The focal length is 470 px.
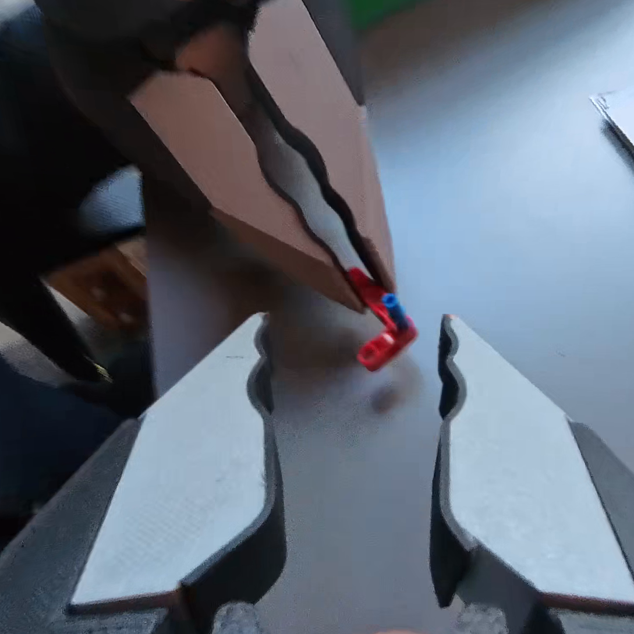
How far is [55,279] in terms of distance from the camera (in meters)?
1.061

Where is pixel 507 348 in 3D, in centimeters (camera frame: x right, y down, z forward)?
(7.4, 1.4, 17.3)

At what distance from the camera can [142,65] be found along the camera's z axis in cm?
16.4

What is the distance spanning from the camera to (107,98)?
0.163 m

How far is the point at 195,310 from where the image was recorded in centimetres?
22.3

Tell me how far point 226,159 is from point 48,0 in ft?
0.211

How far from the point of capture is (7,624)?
0.059 m

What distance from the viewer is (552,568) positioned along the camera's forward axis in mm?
60

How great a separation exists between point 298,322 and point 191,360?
4.9 cm

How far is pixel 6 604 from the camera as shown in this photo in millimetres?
61

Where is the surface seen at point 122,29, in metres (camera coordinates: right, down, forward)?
(-0.057, -0.085, 0.159)

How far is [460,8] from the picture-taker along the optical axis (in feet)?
0.973

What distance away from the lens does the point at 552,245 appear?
0.192 meters

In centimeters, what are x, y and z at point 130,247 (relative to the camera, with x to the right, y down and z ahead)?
(-41.3, -14.3, 112.9)
